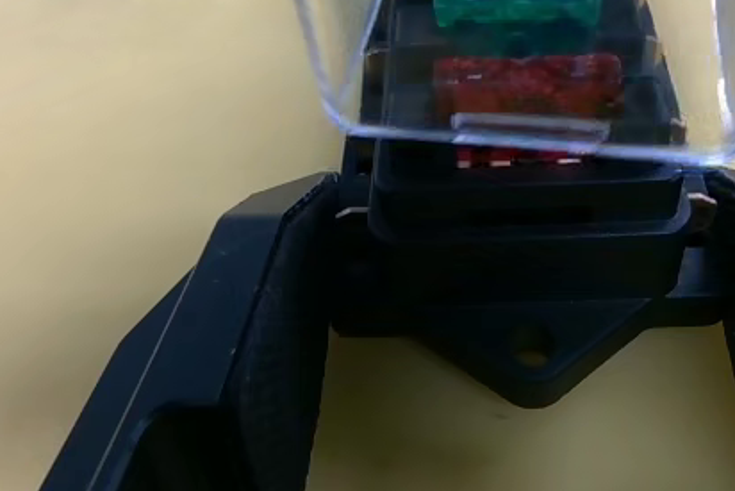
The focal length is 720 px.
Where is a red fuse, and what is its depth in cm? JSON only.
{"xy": [569, 86], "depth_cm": 8.0}
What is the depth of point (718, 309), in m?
0.090
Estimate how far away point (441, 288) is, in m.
0.087
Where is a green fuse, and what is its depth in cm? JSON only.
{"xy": [482, 2], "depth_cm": 8.4}
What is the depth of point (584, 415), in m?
0.093
